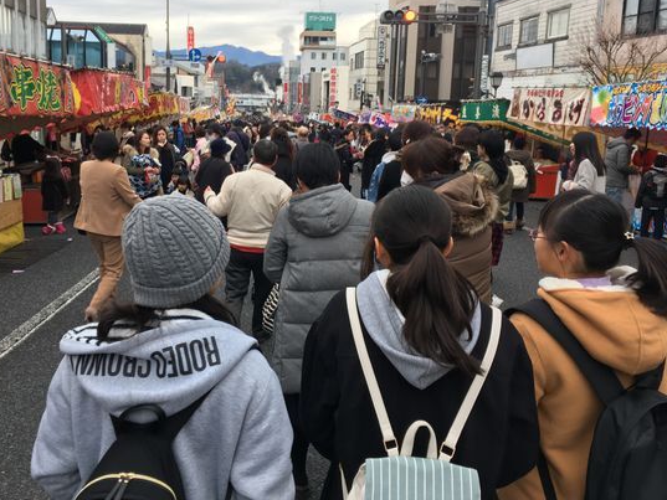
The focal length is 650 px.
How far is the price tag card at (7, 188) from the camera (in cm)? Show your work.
Endpoints: (7, 176), (8, 200)
Physical size ≈ 36.8 cm
Size in the image = √((8 - 7)² + (200 - 176)²) = 24 px
Depth = focal length × physical size / size in the image = 650 × 36.8 / 24 = 996.7 cm
